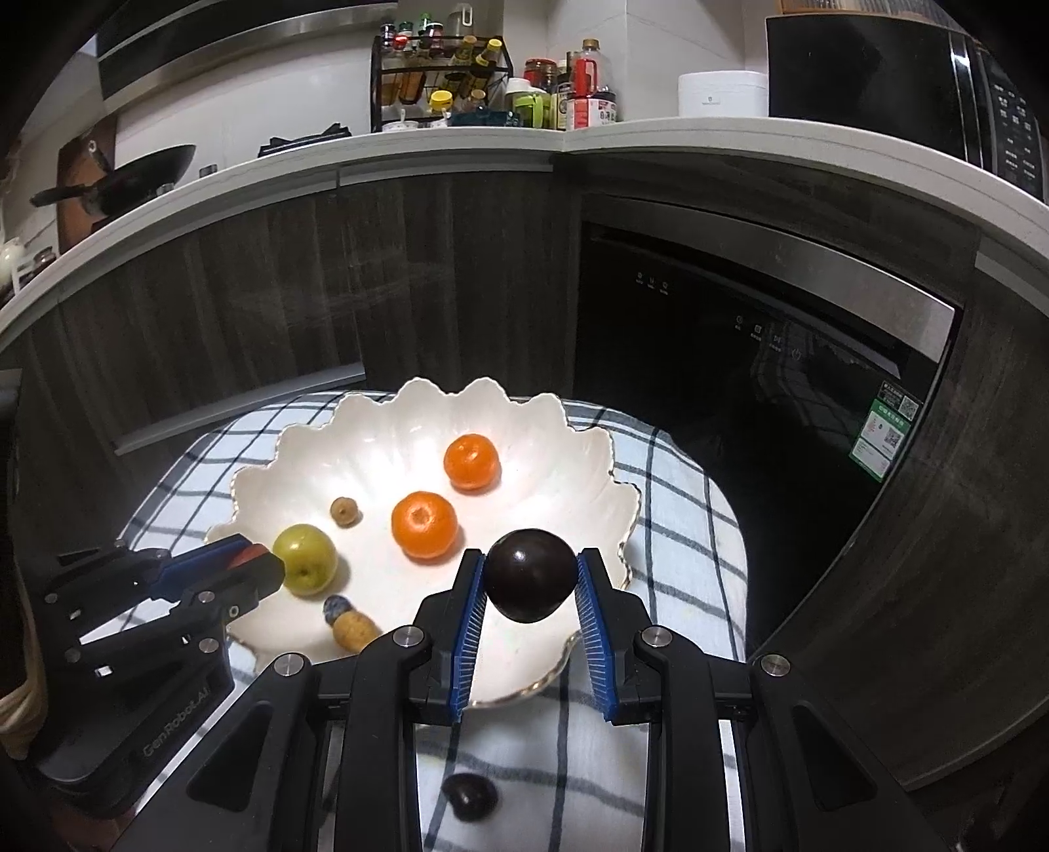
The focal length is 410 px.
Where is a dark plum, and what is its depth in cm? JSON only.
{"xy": [532, 574], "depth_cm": 10.7}
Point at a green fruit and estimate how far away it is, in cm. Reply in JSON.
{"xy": [305, 559], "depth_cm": 22.2}
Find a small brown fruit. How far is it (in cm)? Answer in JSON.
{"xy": [345, 510], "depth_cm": 28.6}
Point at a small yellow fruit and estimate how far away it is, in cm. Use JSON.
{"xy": [355, 631], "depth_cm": 20.3}
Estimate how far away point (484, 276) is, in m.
0.654
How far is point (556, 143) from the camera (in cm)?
53.1
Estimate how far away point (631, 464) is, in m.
0.352
